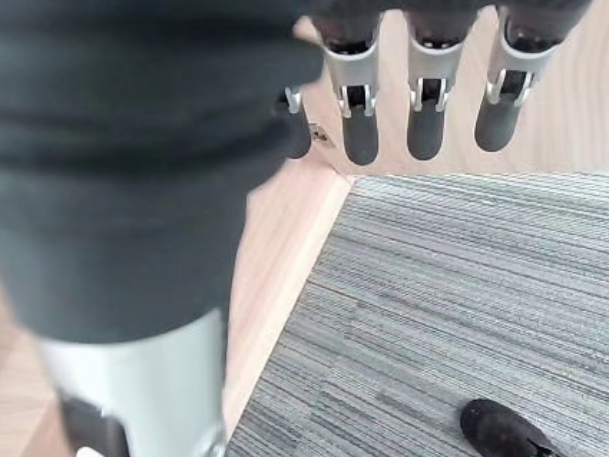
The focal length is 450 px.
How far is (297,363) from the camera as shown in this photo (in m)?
0.620

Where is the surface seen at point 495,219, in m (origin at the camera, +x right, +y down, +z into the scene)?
(0.239, -0.010, 0.559)

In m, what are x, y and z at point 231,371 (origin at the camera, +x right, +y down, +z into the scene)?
(-0.111, 0.218, 0.674)

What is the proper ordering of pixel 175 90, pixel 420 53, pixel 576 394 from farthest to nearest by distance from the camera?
pixel 576 394, pixel 420 53, pixel 175 90

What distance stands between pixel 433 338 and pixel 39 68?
0.560 m

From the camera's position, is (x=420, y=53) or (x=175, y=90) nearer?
(x=175, y=90)

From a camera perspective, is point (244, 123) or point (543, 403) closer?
point (244, 123)

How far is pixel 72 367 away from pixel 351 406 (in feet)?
1.817

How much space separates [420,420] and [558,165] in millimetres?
348

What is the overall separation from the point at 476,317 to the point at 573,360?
0.373ft

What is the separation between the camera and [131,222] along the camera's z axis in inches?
2.24

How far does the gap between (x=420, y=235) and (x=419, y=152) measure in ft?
1.366

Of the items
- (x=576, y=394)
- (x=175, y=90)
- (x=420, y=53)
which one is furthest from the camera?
(x=576, y=394)

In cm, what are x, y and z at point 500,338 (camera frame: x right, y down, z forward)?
(23.4, 13.2, 51.8)

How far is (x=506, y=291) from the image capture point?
53.0 cm

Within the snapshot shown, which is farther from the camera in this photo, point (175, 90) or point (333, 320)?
point (333, 320)

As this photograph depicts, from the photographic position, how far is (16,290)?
6.3 cm

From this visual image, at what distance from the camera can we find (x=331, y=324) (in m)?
0.616

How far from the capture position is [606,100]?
0.509 meters

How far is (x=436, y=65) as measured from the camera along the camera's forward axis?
0.496ft

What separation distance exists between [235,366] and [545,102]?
0.546 metres

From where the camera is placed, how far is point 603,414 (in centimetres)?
45.0

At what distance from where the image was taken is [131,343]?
0.065 metres
